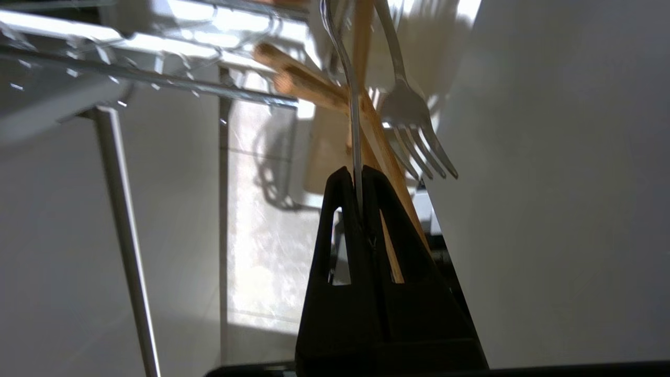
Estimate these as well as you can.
Question: The surface at (60, 362) or the surface at (55, 191): which one is farther away from the camera?
Answer: the surface at (60, 362)

Question: Please compute the straight-line distance between the surface at (55, 191) and the surface at (60, 362).
Answer: 8.2 inches

